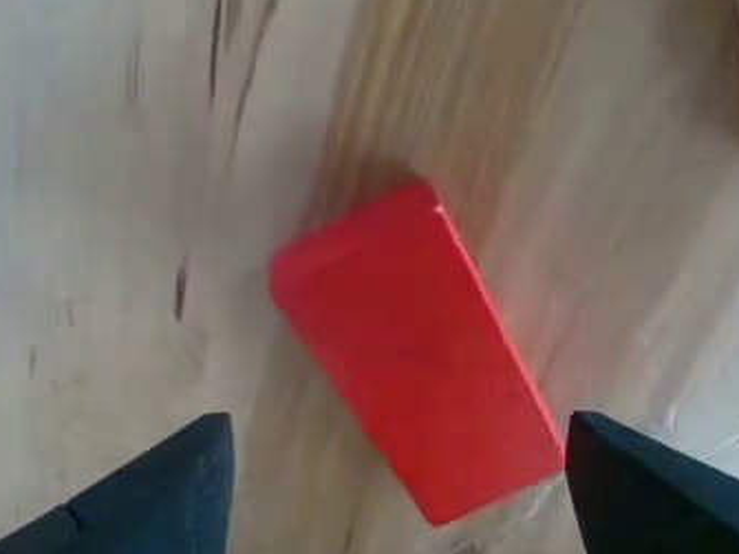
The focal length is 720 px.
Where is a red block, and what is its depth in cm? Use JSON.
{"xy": [378, 285], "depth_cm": 11.5}
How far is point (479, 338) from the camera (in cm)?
12.1
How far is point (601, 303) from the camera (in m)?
0.136
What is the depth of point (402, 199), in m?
0.118
